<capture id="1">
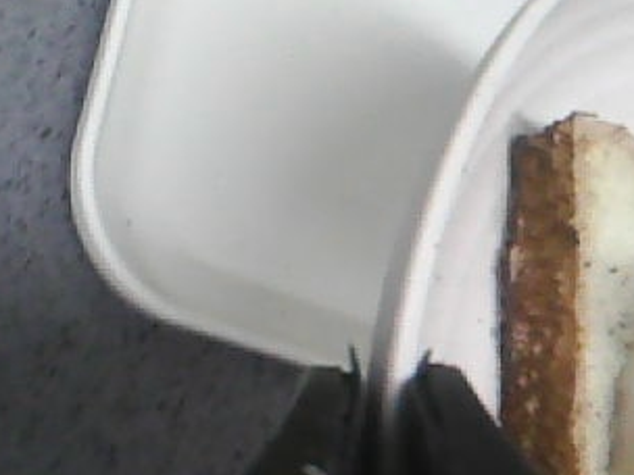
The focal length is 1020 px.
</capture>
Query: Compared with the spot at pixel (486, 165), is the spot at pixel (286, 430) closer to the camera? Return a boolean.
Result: True
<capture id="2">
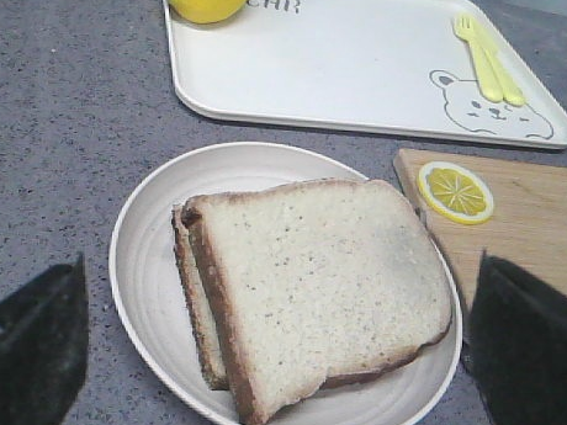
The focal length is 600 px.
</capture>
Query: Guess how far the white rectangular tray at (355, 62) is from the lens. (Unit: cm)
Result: Approximately 56.3 cm.
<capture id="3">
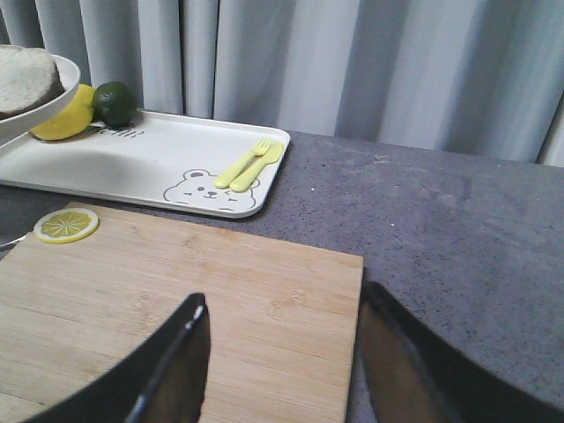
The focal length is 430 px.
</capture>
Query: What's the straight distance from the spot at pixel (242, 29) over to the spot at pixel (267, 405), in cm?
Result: Approximately 57.9 cm.
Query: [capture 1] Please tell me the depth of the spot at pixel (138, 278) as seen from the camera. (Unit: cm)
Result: Approximately 23.9 cm.
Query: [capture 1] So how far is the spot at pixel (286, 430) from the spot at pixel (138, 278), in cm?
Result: Approximately 13.9 cm.
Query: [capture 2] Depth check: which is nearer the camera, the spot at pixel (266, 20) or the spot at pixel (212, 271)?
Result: The spot at pixel (212, 271).
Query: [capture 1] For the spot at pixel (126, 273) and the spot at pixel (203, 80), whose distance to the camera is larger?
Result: The spot at pixel (203, 80).
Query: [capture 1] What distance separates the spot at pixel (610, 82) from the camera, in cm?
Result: Approximately 18.5 cm.
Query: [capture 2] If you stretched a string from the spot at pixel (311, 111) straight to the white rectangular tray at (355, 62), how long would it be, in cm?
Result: Approximately 10.6 cm.
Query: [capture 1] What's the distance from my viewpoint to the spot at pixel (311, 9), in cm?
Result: Approximately 30.7 cm.
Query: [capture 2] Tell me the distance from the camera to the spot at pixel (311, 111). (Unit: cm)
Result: Approximately 48.8 cm.
